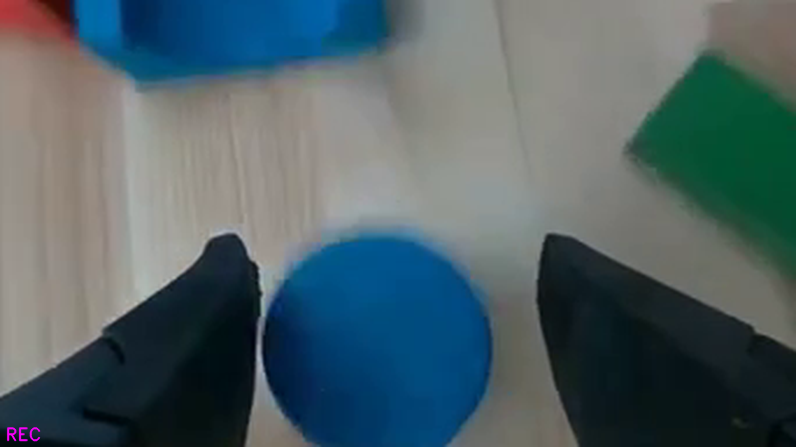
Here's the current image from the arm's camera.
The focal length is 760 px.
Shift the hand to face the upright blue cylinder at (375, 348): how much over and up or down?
4mm to the left, then 0mm down

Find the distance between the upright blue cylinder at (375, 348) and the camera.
94mm

